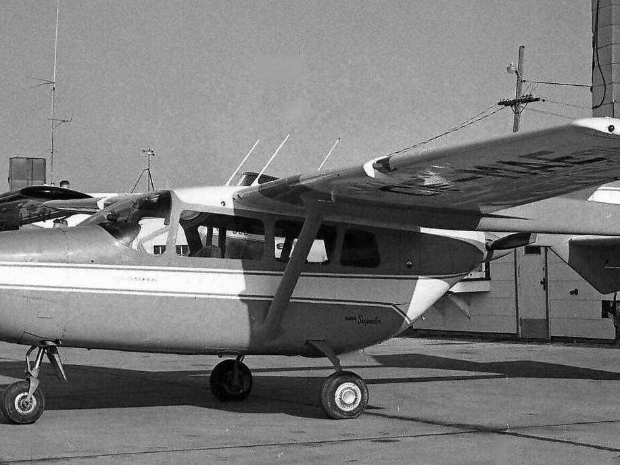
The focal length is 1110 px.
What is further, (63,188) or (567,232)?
(63,188)

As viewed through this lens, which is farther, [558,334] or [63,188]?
[558,334]

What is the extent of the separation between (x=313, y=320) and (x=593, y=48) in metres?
15.3

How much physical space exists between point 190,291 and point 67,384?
4.19m

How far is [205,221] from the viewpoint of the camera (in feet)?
33.8

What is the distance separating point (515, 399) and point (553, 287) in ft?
38.5

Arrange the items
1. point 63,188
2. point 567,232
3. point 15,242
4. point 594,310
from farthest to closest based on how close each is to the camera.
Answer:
point 594,310 > point 63,188 > point 567,232 > point 15,242

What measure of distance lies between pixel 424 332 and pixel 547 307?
362 centimetres

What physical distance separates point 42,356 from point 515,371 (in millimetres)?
7654

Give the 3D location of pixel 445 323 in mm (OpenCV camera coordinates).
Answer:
(3131, 2097, 25425)

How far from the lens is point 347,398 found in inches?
396

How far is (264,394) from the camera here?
1229 centimetres

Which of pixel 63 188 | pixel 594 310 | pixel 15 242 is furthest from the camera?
pixel 594 310

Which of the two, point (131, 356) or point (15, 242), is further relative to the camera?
point (131, 356)

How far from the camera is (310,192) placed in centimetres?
995

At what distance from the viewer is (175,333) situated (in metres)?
10.1

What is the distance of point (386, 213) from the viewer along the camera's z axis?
10.6 meters

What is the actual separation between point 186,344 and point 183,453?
220 cm

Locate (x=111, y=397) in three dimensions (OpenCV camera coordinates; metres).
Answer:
(-2.13, 1.78, 12.09)

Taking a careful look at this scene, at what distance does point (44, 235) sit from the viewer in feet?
31.7

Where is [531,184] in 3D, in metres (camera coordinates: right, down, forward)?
(1.92, -0.41, 9.51)

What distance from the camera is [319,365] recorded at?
16.3m

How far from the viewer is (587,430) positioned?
9146 millimetres
